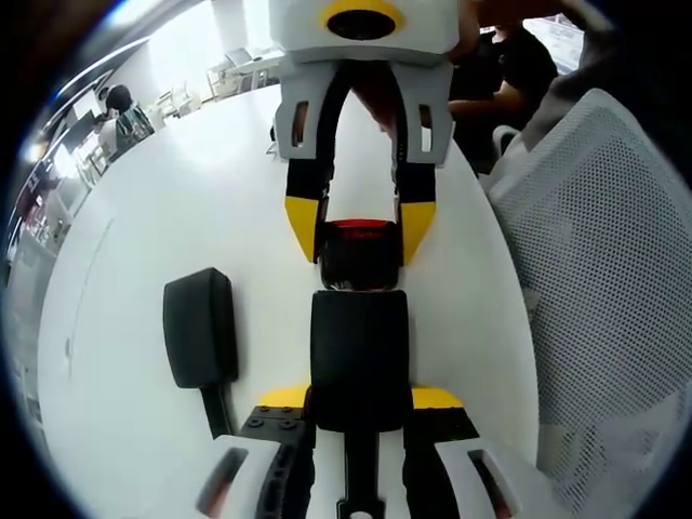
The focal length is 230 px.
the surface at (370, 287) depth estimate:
13.4 cm
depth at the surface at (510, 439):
9.7 cm
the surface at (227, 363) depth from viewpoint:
11.1 cm
